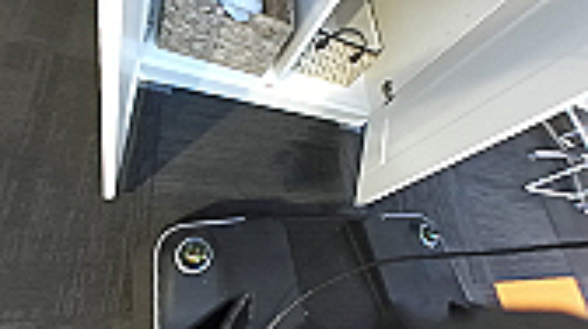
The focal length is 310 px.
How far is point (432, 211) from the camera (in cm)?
121.8
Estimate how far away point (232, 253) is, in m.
0.51
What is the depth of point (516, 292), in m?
1.24
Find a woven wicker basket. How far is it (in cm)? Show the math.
Pixel: (204, 33)
Opposite edges: (159, 36), (288, 36)
Apparent span = 288 - 159 = 129 px
Physical span ~ 33.4 cm
Depth = focal length * physical span / apparent span = 310 * 33.4 / 129 = 80.3 cm
